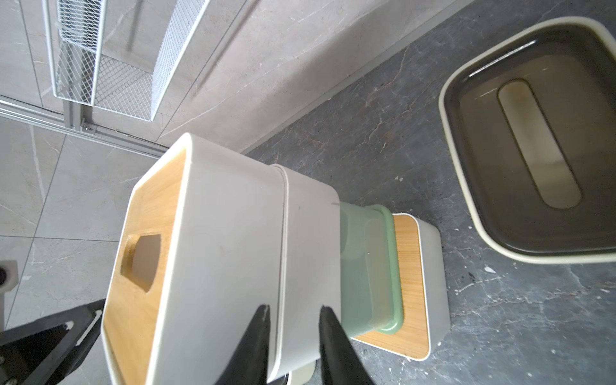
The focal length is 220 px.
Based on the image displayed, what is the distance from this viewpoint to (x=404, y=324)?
21.2 cm

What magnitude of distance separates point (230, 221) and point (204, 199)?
16 millimetres

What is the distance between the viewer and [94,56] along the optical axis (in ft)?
1.244

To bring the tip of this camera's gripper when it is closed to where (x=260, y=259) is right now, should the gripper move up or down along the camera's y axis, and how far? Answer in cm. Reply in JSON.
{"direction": "up", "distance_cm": 1.8}

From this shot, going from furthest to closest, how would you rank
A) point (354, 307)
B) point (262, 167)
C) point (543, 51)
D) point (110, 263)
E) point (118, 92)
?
point (110, 263) → point (118, 92) → point (543, 51) → point (354, 307) → point (262, 167)

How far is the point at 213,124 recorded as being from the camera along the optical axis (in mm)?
625

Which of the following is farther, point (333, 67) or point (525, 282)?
point (333, 67)

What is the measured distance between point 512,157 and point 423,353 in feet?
0.612

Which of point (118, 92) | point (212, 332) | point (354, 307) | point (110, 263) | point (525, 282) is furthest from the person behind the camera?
point (110, 263)

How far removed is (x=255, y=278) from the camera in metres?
0.110

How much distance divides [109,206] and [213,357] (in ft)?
2.435

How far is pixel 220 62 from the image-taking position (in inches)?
17.26

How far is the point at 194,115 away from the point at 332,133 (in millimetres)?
389

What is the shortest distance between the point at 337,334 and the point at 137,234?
174mm

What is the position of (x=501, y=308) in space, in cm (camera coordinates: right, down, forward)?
(22.1, 11.6, 23.2)

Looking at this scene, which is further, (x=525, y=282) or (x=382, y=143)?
(x=382, y=143)

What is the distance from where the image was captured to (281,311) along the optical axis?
0.119 meters

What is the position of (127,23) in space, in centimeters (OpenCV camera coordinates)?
(-29.0, -27.1, 36.9)

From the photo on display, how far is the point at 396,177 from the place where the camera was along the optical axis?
1.111 feet

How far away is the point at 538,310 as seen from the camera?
21.4cm

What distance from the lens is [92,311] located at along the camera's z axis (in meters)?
0.219

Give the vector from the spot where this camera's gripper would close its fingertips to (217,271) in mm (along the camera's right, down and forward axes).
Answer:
(-36, -17, 2)

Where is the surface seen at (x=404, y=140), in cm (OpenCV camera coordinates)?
(17.0, -7.8, 34.0)

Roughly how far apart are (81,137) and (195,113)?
0.346m

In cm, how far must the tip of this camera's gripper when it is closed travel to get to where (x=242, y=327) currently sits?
2.8

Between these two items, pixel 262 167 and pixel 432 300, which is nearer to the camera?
pixel 262 167

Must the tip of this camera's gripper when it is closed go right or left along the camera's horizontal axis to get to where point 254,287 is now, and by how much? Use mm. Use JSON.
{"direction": "left", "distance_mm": 22}
